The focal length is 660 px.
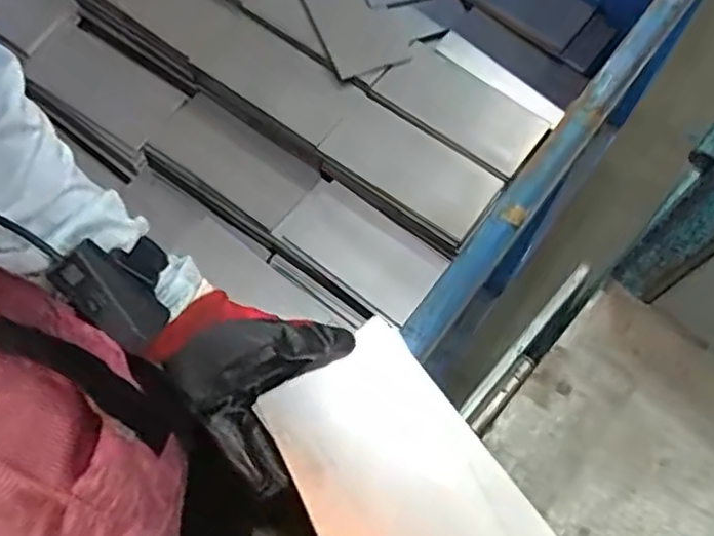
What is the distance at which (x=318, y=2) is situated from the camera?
1.11 meters

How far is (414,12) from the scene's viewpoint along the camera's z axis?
1.09 m

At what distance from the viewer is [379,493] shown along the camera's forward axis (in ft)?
1.64

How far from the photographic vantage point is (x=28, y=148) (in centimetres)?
39.9

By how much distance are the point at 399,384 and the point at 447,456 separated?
0.07 m

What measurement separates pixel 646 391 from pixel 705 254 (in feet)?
0.46

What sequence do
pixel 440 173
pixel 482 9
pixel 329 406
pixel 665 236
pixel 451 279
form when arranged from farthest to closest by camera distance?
pixel 482 9, pixel 440 173, pixel 451 279, pixel 329 406, pixel 665 236

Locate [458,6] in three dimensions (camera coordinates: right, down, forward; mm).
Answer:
(169, -436, 1098)

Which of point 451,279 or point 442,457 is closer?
point 442,457

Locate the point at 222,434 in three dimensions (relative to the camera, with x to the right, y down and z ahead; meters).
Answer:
(-0.102, 0.127, 0.513)

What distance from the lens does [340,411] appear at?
1.691 ft

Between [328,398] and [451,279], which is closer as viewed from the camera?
[328,398]

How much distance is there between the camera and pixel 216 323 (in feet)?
1.55

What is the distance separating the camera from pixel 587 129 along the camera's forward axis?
2.382 feet

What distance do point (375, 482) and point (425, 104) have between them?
0.68 meters

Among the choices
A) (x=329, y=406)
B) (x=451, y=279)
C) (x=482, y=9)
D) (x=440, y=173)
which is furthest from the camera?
(x=482, y=9)

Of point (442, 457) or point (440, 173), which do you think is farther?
point (440, 173)

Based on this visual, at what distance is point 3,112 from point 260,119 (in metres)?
0.71

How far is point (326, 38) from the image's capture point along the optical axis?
108.4 centimetres

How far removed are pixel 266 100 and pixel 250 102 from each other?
2.6 centimetres

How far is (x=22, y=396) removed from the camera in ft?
1.42

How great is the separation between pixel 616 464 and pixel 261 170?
0.75 m

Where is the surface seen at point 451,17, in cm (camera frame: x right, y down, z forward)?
(15.8, -41.5, 109.2)
